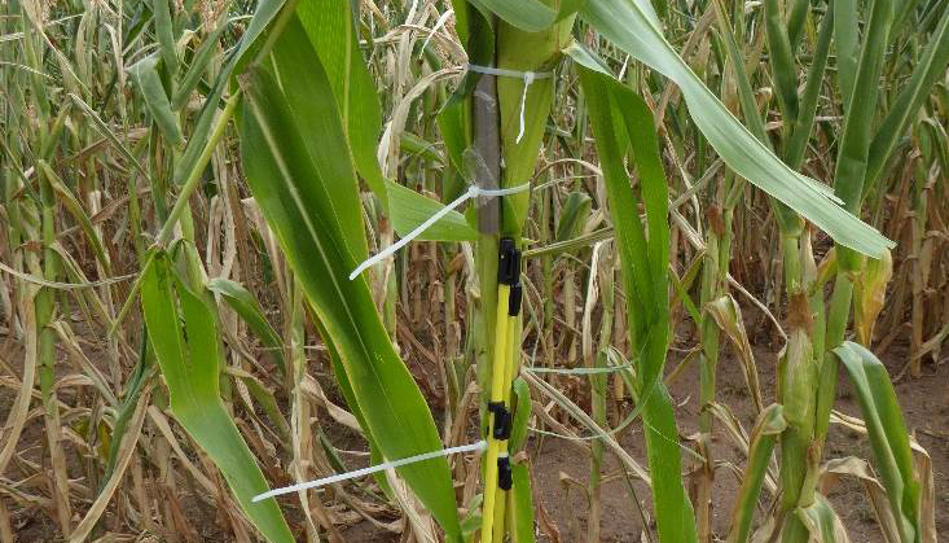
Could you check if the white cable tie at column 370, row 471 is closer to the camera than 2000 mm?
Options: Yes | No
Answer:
Yes
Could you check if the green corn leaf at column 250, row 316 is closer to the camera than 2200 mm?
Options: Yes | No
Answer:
Yes
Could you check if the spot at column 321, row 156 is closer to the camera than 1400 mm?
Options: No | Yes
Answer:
Yes
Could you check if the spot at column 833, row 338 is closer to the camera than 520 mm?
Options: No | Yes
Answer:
No
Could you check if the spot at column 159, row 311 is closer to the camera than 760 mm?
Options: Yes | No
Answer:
No
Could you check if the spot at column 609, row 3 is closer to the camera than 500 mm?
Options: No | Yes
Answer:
No
